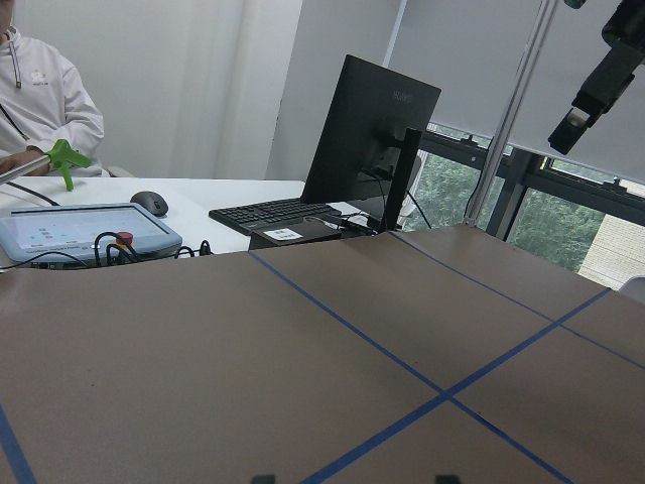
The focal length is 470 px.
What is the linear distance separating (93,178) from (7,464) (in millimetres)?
1035

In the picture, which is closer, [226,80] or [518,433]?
[518,433]

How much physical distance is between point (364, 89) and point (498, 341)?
58.2cm

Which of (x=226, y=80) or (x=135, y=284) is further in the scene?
(x=226, y=80)

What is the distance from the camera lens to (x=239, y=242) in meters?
1.078

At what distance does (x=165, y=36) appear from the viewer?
242.5 centimetres

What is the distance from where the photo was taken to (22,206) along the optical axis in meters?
0.959

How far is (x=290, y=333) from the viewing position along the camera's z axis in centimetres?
58.0

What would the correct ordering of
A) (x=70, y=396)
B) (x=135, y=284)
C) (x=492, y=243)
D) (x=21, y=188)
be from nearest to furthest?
(x=70, y=396)
(x=135, y=284)
(x=21, y=188)
(x=492, y=243)

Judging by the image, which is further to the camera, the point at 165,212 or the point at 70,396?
the point at 165,212

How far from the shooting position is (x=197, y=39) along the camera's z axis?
8.153ft

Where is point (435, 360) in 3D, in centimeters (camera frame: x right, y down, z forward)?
(14.7, 15.1, 60.8)

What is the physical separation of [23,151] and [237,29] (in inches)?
56.17

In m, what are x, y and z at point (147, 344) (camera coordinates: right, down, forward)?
(-0.184, 0.105, 0.492)

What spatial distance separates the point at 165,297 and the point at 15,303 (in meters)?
0.158

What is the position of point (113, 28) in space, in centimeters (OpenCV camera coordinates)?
(-100.4, -103.3, 223.8)

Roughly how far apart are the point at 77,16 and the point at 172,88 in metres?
0.562

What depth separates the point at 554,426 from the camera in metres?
0.536

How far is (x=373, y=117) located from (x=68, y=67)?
1045mm

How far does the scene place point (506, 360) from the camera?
2.153ft

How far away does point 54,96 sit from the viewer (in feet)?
4.697

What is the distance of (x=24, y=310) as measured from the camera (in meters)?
0.492

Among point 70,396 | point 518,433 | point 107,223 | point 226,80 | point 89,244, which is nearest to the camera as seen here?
point 70,396
